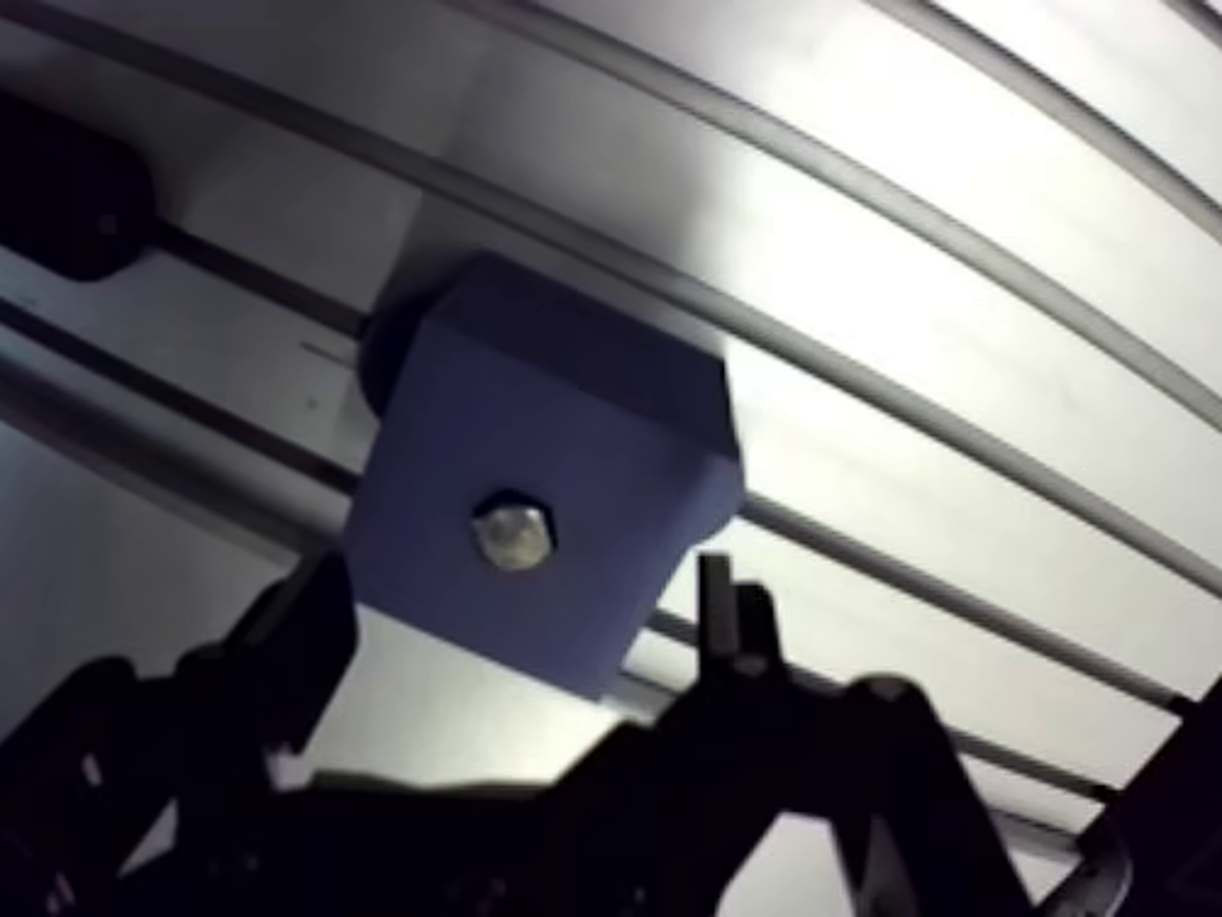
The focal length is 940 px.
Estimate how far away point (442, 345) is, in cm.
19.0
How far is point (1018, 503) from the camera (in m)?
0.284
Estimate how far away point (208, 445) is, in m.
0.278
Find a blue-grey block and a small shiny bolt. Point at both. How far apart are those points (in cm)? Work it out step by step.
Blue-grey block: pixel (554, 406), depth ≈ 19.6 cm
Small shiny bolt: pixel (510, 518), depth ≈ 20.3 cm
Difference in the image plane ≈ 2.6 cm
Depth difference = 20.3 - 19.6 = 0.7 cm
Distance = sqrt(difference in the image plane^2 + depth difference^2) = sqrt(2.6^2 + 0.7^2) = 2.7 cm
